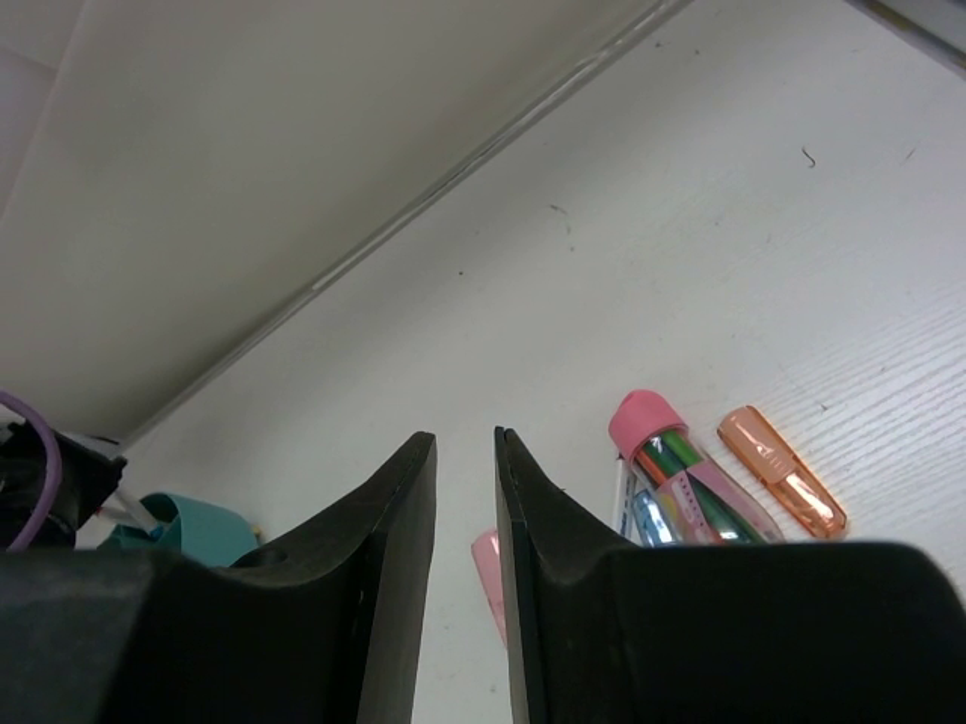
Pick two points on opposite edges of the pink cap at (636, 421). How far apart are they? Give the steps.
Actual span ≈ 3.9 cm
Endpoints: (612, 436), (669, 404)
Apparent span = √((669 - 612)² + (436 - 404)²) = 65 px
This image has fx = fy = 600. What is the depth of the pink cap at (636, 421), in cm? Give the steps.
Depth = focal length × actual span / apparent span = 600 × 3.9 / 65 = 36.0 cm
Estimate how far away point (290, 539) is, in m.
0.083
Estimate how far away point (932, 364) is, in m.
0.314
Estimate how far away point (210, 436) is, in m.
0.708
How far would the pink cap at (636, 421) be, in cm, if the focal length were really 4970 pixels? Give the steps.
Depth = focal length × actual span / apparent span = 4970 × 3.9 / 65 = 298.2 cm
